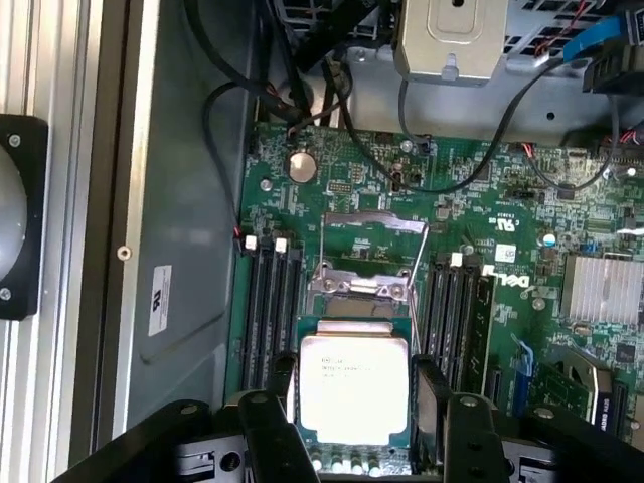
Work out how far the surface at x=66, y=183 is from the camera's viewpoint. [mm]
315 mm.

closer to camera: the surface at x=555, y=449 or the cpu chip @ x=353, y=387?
The surface at x=555, y=449.

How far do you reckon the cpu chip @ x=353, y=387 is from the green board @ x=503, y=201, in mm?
187 mm.

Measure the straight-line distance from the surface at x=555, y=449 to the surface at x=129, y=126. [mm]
151 mm.

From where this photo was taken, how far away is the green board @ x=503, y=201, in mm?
270 mm.

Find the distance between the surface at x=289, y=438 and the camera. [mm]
85 mm.

